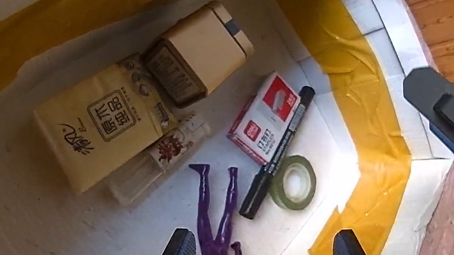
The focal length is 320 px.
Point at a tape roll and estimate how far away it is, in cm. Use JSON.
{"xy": [292, 190], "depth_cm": 27.0}
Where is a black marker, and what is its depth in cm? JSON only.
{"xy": [261, 183], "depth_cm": 24.1}
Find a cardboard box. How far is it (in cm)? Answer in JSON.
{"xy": [204, 47], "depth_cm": 17.8}
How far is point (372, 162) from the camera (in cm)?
30.2
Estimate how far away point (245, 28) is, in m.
0.254
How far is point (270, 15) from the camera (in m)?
0.270
